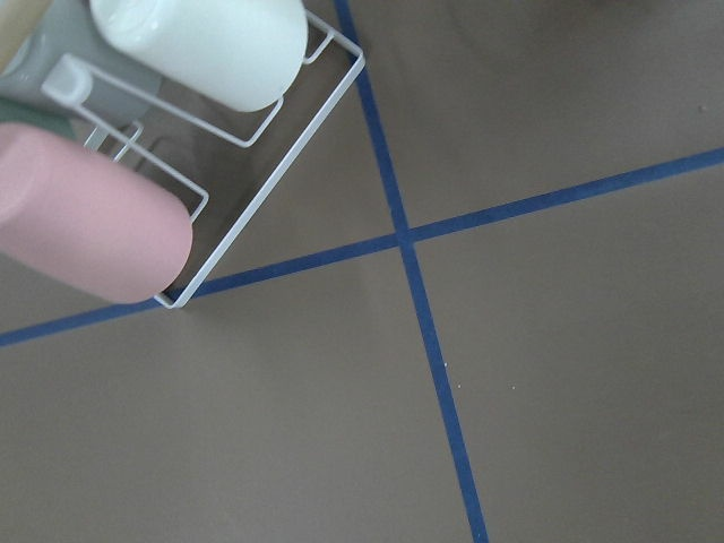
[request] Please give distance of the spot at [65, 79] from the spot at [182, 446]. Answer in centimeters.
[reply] 25.2 centimeters
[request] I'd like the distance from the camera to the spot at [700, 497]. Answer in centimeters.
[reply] 32.9 centimeters
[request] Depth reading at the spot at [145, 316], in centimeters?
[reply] 38.5 centimeters
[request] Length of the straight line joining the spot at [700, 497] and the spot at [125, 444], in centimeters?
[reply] 39.1 centimeters
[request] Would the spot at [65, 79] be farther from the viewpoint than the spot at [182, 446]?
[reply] No
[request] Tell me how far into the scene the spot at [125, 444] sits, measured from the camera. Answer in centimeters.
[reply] 38.4 centimeters
